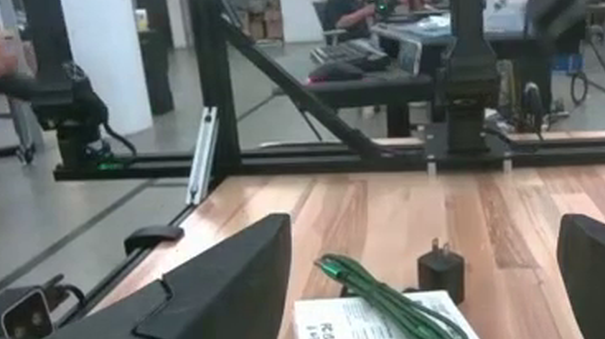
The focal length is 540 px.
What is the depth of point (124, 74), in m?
3.526
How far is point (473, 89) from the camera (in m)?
0.736
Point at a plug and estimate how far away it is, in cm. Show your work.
Position in the image: (442, 264)
Edge pixels: (417, 272), (464, 272)
Size in pixels = 464 - 417 = 47 px
Actual size: about 3.8 cm
Depth = focal length * actual size / size in pixels = 540 * 3.8 / 47 = 43.7 cm
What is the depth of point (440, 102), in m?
0.766
